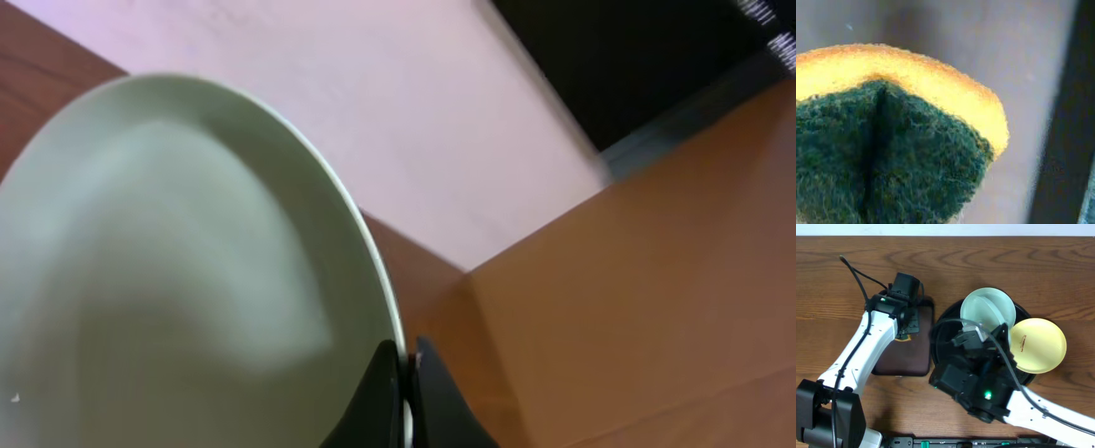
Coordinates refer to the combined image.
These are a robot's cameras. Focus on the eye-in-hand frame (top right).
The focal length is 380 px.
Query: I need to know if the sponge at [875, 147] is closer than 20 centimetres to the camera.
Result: yes
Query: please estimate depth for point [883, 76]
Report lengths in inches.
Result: 3.0 inches
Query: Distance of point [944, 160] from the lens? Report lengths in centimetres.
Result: 7.8 centimetres
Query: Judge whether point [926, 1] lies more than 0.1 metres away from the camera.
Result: yes
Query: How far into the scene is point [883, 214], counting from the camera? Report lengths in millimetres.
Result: 75 millimetres
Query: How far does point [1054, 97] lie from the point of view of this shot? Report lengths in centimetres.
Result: 20.4 centimetres
